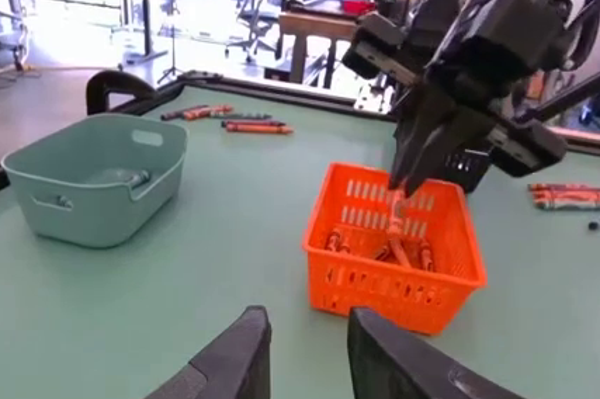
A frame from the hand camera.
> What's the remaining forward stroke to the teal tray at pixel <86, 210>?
23.1 cm
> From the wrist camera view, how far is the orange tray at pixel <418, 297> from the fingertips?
21.3 cm
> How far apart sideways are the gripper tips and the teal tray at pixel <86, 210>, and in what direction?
left 14.5 cm
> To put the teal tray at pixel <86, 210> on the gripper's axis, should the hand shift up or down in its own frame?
down
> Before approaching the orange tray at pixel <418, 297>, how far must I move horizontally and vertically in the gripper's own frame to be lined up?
right 9.0 cm, down 7.7 cm
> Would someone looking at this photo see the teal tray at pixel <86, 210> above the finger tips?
yes
